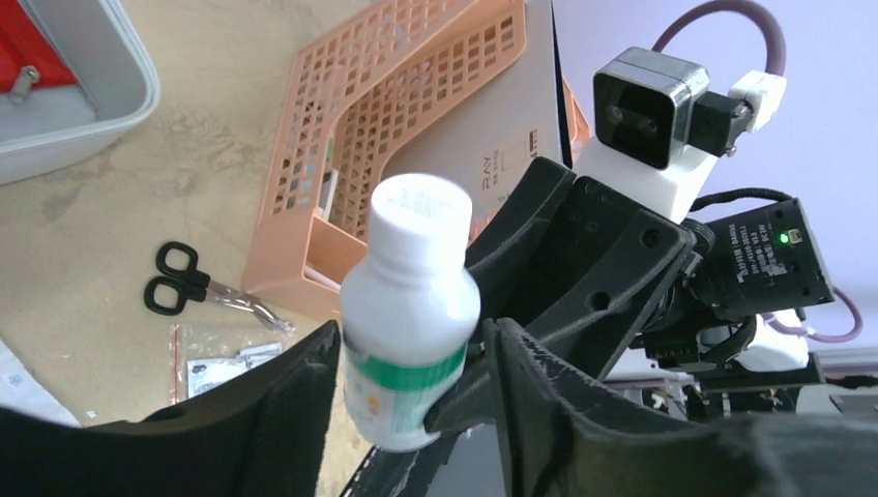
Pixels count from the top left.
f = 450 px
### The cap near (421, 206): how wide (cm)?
Around 3 cm across.

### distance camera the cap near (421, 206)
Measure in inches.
Depth: 5 in.

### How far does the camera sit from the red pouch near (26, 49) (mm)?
Somewhere near 299 mm.

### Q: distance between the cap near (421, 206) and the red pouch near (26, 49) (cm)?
35 cm or so.

